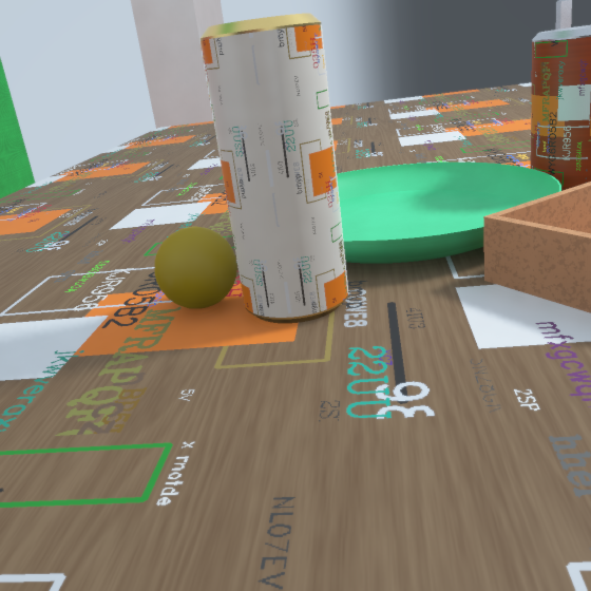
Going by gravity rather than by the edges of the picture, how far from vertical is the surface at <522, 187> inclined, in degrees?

51°

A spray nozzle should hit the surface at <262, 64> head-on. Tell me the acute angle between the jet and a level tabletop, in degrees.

0°

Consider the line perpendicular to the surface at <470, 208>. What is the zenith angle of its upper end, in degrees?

0°

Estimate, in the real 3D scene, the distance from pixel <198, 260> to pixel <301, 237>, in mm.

57 mm

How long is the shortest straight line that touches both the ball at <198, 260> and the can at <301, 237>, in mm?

5 mm

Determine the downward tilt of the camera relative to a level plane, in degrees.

21°

